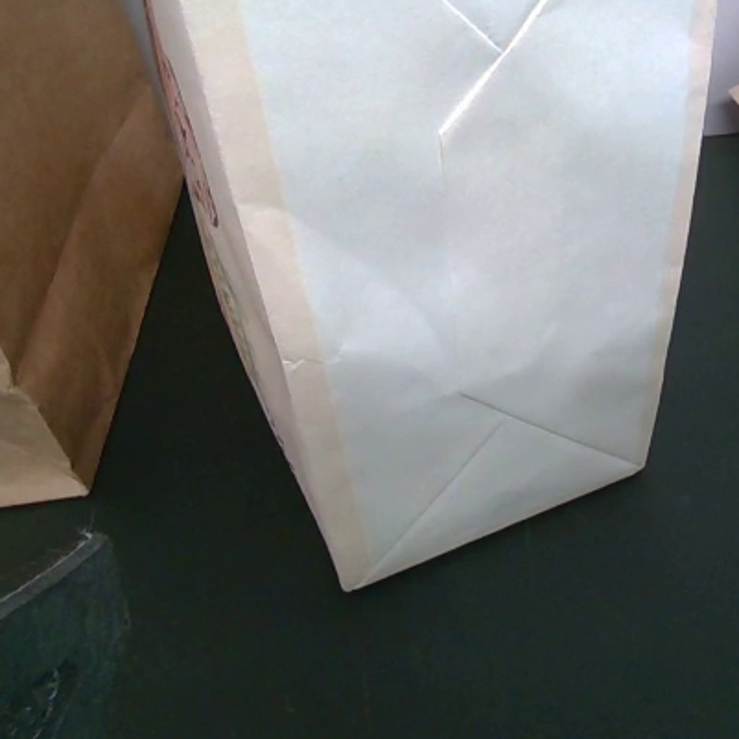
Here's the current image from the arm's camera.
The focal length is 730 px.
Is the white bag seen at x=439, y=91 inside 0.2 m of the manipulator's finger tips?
yes

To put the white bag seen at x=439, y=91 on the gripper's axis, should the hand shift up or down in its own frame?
up

